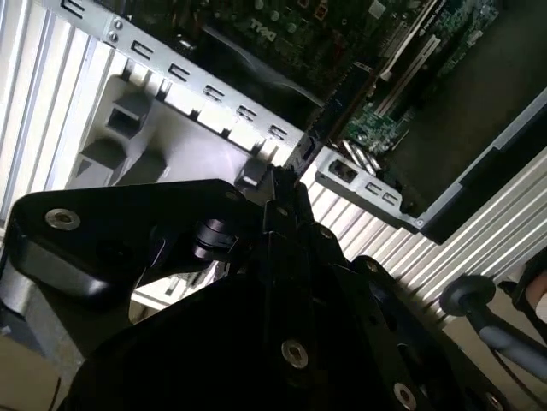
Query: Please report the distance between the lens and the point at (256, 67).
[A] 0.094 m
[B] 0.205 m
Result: [B] 0.205 m
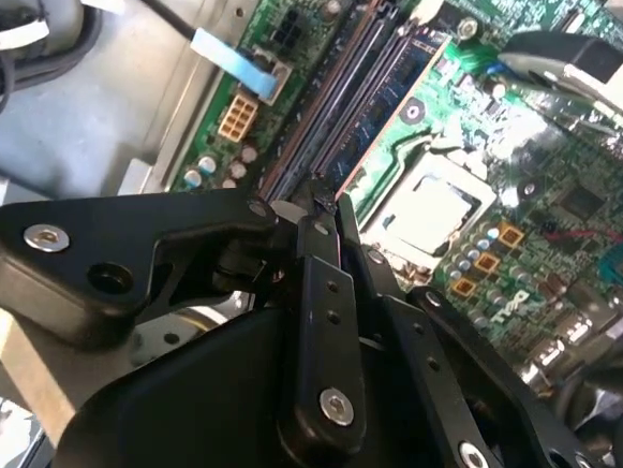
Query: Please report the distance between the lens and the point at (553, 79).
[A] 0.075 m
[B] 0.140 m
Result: [B] 0.140 m
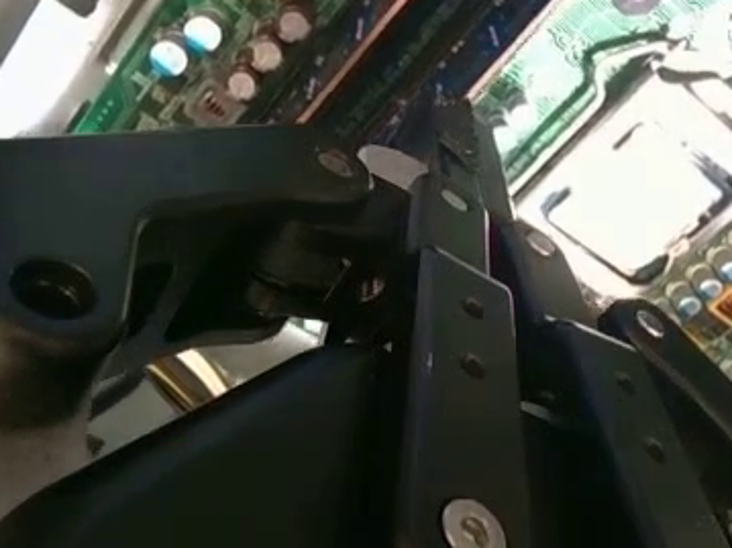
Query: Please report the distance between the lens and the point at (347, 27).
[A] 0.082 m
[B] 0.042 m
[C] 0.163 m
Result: [C] 0.163 m
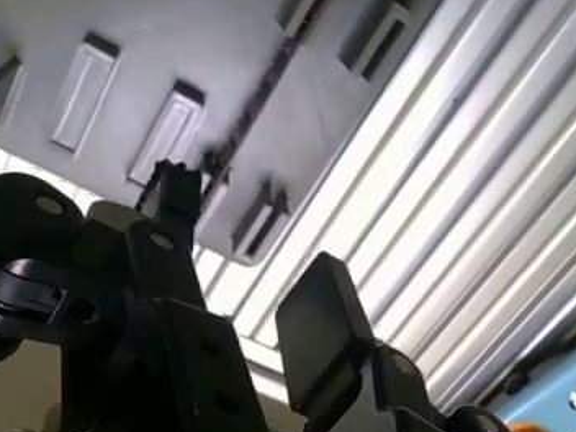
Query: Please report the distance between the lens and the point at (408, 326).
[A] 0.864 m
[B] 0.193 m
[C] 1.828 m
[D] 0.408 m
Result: [D] 0.408 m
